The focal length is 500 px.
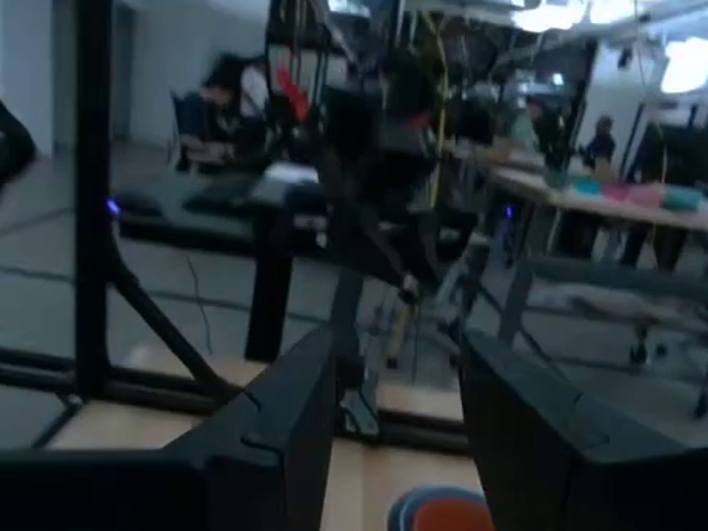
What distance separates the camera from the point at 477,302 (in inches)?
118.14

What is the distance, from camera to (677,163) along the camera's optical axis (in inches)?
153.10

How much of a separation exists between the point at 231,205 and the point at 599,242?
224.4cm

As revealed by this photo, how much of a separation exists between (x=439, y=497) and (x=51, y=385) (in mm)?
595

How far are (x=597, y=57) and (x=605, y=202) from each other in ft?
10.169

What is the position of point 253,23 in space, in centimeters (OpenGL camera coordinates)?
(-103.4, 246.9, -507.1)

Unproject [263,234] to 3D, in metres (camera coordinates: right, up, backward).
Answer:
(-0.194, 0.066, -1.074)

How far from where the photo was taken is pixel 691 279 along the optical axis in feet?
8.655

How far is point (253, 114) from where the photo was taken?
3.950 meters

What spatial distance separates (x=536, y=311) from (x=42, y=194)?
4.356 meters

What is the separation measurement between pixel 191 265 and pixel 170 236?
2684 mm

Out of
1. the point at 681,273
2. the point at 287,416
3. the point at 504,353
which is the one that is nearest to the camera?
the point at 287,416

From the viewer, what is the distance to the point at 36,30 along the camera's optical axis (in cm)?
497.2

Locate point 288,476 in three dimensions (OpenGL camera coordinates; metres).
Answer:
(-0.009, -0.027, -0.064)

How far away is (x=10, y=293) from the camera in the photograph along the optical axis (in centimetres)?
279.7

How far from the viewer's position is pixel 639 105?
485.5cm

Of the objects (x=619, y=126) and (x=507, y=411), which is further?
(x=619, y=126)

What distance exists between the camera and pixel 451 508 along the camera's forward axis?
573 mm

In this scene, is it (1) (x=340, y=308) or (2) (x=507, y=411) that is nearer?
(2) (x=507, y=411)

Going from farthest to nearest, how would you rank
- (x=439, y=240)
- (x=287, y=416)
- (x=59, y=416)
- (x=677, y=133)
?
(x=677, y=133) > (x=59, y=416) > (x=439, y=240) > (x=287, y=416)

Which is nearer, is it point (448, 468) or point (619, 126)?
point (448, 468)

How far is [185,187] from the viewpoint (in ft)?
4.123

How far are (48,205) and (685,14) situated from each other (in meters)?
5.921
